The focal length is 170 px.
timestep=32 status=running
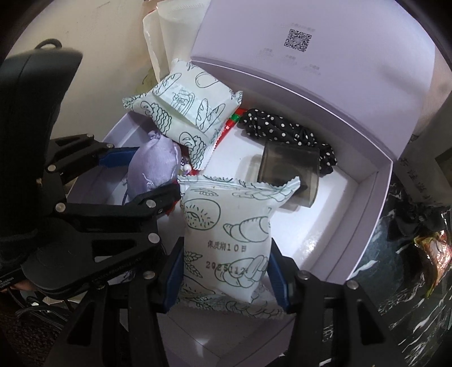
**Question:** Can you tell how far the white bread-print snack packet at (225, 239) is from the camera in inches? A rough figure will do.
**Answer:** 4

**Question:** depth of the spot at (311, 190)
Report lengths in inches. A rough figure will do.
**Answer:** 5

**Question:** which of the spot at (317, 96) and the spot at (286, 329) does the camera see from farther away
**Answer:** spot at (317, 96)

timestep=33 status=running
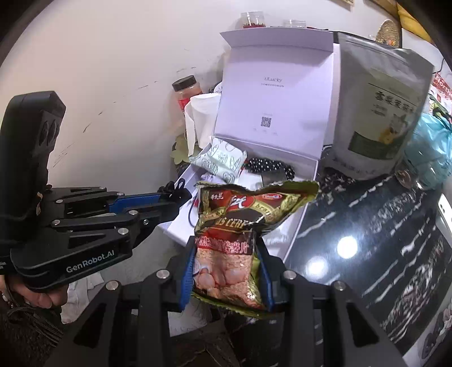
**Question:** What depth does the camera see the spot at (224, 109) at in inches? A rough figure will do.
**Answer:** 13

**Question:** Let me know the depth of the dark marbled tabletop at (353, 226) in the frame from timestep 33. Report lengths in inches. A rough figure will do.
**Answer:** 10

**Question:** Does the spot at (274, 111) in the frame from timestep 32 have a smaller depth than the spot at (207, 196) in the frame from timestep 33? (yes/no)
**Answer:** No.

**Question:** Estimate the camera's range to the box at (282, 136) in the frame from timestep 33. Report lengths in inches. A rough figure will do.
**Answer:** 12

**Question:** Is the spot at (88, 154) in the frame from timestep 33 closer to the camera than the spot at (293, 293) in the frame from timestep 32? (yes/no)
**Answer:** No.

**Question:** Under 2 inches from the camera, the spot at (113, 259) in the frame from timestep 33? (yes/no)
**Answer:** No.

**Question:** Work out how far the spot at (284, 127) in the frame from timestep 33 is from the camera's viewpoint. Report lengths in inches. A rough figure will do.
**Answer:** 11

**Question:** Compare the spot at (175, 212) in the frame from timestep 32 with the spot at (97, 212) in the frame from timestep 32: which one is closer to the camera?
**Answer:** spot at (97, 212) in the frame from timestep 32

